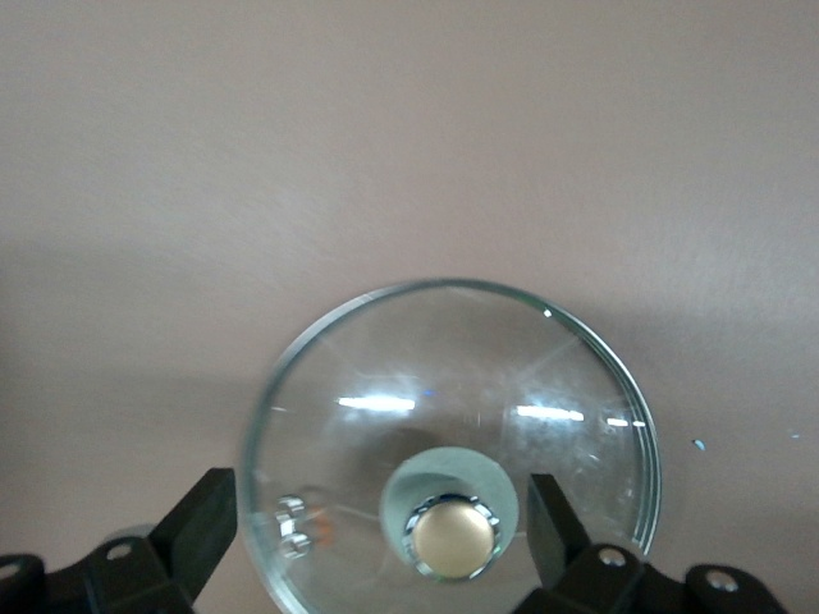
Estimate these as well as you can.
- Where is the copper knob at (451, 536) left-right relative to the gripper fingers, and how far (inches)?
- Right 1.1 in
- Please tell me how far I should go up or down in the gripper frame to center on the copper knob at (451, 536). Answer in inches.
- Down 1.9 in
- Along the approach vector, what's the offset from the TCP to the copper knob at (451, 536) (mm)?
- Roughly 62 mm
